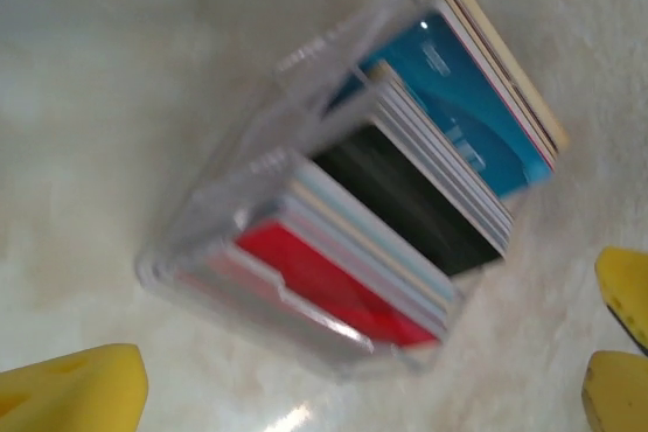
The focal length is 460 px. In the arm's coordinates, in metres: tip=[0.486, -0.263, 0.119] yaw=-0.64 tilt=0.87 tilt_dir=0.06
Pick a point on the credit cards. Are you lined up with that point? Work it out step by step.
Credit cards: pixel (404, 200)
Going straight down, the gripper lands at: (185, 308)
Offset right in the image ≈ 0.050 m
Offset up in the image ≈ 0.038 m
Image right, in the arm's axes = (cos(yaw), sin(yaw)) = (cos(-0.64), sin(-0.64)) = (0.802, -0.597)
Image up, in the arm's axes = (-sin(yaw), cos(yaw)) = (0.597, 0.802)
Move = offset right × image right + offset up × image up = 0.050 × (0.802, -0.597) + 0.038 × (0.597, 0.802) = (0.063, 0.001) m
Target = tip + move = (0.486, -0.263) + (0.063, 0.001) = (0.549, -0.262) m
Distance to move = √(0.063² + 0.001²) = 0.063 m
Lined up (within 0.02 m)? 0.063 ≥ 0.02, so no
